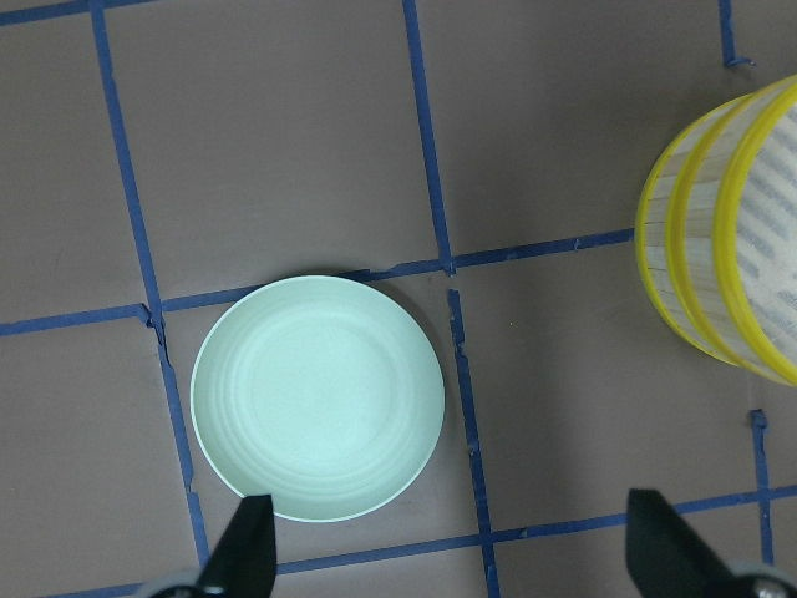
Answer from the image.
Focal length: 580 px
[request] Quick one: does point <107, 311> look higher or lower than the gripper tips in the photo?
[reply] In the photo, point <107, 311> appears higher than the gripper tips.
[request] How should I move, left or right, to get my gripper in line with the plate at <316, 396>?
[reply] Going by the photo, left.
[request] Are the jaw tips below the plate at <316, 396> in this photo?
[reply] Yep.
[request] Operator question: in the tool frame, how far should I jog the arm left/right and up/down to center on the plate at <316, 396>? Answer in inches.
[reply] Aligning the claw with the plate at <316, 396> in the tool frame takes 3.4 inches to the left and 2.4 inches down.
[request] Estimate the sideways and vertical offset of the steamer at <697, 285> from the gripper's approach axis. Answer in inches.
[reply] Move 7.3 inches to the right and 1.6 inches up.
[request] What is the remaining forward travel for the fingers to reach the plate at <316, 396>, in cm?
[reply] About 32.1 centimetres.
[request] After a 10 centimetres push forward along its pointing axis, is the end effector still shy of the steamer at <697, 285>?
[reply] Yep
